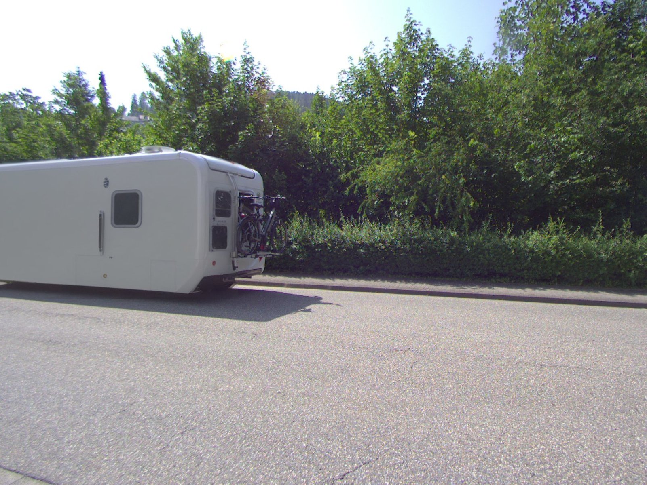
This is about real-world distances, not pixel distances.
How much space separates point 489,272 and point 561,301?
248 cm

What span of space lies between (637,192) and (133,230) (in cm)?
1184

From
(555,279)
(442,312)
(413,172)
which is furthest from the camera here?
(413,172)

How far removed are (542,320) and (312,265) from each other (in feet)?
21.9

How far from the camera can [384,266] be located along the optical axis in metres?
10.6

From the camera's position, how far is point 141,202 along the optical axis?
25.8ft

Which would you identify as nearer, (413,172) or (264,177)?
(264,177)

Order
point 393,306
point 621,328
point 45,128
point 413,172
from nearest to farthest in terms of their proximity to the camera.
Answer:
point 621,328, point 393,306, point 413,172, point 45,128

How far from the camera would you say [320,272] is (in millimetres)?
10772

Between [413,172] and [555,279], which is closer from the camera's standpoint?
[555,279]

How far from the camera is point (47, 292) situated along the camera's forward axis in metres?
8.68

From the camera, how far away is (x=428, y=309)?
6.61 metres

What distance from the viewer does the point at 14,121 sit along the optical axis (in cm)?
1975

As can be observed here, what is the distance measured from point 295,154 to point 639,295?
10.6m

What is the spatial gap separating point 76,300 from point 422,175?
26.3ft

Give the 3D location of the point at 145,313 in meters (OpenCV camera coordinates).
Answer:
(-2.88, 1.11, 6.69)

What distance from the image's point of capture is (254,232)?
25.9ft

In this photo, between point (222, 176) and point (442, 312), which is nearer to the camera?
point (442, 312)

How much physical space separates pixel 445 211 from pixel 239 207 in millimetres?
6616

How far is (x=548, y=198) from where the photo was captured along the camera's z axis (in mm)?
10385

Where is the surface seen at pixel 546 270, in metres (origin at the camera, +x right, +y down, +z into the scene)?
(5.15, 0.61, 8.86)

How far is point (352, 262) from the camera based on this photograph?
11082 mm

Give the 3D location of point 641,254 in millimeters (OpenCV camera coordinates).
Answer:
(6885, 251, 8141)
